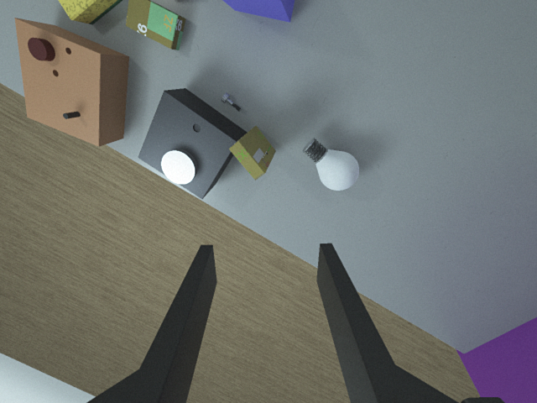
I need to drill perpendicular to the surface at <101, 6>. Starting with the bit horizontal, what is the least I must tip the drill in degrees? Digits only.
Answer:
0
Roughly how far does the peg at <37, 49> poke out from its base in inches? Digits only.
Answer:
0.5
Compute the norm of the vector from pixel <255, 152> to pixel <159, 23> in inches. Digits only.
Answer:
8.1
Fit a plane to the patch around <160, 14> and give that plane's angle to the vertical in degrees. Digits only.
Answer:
90
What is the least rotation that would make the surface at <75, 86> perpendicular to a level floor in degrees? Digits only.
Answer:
90
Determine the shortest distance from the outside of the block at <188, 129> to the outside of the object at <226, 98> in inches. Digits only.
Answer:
0.7
